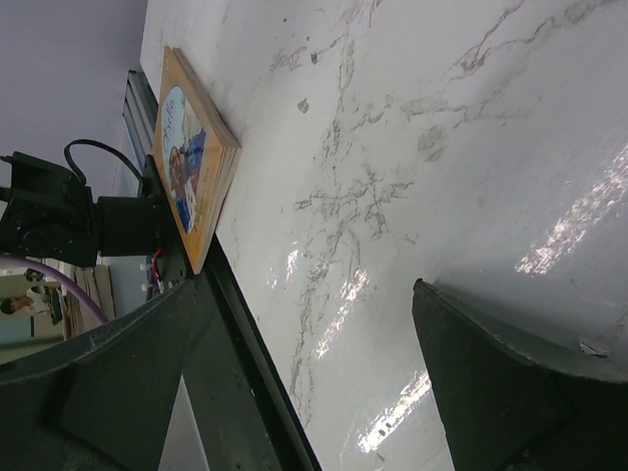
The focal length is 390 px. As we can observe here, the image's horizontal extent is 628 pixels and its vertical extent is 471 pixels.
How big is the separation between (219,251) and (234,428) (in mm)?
136

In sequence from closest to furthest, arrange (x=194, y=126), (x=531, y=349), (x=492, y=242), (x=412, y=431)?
(x=531, y=349) → (x=492, y=242) → (x=412, y=431) → (x=194, y=126)

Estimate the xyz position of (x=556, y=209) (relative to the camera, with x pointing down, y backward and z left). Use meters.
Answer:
(-0.007, -0.114, -0.071)

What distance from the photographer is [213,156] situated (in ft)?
0.964

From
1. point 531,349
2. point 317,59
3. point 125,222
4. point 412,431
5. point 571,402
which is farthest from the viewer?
point 125,222

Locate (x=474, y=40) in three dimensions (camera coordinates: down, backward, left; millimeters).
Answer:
(-67, -134, -55)

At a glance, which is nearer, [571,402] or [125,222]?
[571,402]

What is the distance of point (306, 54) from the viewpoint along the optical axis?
0.215m

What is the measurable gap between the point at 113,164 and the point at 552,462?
0.758 meters

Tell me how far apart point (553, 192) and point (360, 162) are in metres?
0.085

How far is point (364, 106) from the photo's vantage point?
0.178 m

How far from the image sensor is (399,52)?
6.36 inches

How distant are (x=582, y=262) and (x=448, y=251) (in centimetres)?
4.3

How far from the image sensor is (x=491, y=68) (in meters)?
0.129

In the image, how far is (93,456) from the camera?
7.9cm

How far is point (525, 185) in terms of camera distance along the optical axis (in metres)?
0.121

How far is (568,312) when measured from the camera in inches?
4.38

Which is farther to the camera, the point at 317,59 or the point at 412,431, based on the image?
the point at 317,59

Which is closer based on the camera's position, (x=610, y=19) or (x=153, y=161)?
(x=610, y=19)

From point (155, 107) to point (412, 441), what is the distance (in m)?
0.483

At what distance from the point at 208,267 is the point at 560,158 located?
0.927ft

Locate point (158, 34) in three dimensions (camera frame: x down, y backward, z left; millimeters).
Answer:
(-239, -461, 185)

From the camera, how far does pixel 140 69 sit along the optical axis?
60.3 centimetres
